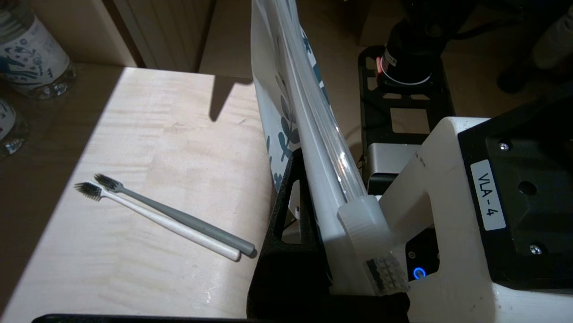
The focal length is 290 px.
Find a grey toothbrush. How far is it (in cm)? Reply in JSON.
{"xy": [114, 185], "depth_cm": 29.9}
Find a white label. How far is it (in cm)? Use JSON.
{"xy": [486, 191], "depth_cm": 16.3}
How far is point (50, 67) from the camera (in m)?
0.33
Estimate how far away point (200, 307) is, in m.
0.26
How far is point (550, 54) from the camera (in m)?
1.24
